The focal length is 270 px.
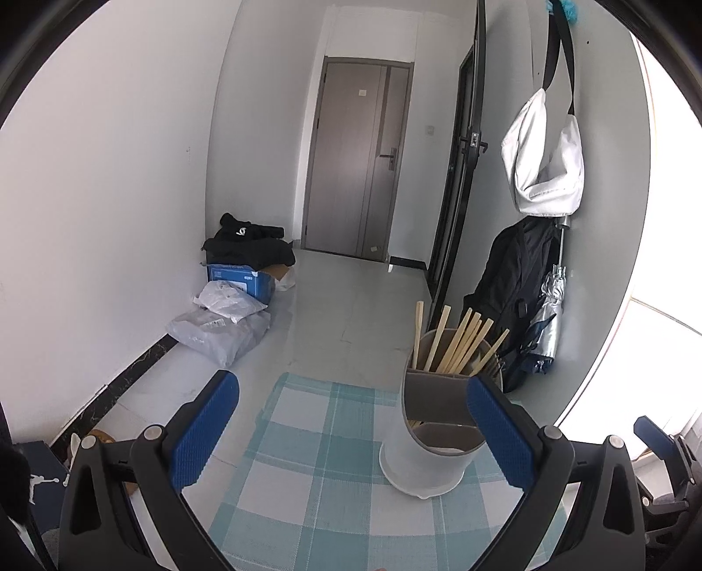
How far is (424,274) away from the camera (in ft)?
7.88

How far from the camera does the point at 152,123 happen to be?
616 mm

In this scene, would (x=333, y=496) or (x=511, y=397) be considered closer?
(x=333, y=496)

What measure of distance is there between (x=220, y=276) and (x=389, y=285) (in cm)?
125.9

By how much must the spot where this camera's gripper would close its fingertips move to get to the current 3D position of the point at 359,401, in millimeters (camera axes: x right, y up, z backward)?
(14, -124, -278)

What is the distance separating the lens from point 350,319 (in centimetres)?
151.6

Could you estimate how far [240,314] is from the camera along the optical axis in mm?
1129

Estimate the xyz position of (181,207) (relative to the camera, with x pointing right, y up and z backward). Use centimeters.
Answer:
(-72.1, 39.8, -94.5)

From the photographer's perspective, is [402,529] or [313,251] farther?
[313,251]

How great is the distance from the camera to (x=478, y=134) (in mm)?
794

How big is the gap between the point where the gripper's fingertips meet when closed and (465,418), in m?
0.22

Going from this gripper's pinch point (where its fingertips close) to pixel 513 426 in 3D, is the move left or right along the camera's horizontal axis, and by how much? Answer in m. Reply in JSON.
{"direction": "right", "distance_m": 0.052}

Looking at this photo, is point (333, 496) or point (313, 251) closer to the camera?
point (333, 496)

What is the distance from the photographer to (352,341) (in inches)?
52.00

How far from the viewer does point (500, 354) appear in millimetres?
521

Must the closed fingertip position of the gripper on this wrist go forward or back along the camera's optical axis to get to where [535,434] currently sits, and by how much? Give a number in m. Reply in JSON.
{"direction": "back", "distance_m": 0.069}

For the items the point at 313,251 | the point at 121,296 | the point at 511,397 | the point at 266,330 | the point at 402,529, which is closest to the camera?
the point at 402,529

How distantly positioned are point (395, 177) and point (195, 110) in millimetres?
1830

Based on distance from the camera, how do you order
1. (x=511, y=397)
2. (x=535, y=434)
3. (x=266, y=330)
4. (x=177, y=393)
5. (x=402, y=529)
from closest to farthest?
(x=535, y=434) → (x=402, y=529) → (x=511, y=397) → (x=177, y=393) → (x=266, y=330)

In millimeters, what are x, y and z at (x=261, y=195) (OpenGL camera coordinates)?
(-627, 743, -1747)

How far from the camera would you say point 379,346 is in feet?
4.29

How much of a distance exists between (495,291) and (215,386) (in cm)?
55.5

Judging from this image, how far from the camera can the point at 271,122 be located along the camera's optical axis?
1.53 meters

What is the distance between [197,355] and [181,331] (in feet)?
0.41

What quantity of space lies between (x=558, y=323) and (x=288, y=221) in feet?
7.61

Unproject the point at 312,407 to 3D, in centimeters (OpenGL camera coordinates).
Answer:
(-5.7, -16.0, -38.2)

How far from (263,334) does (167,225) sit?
2.176ft
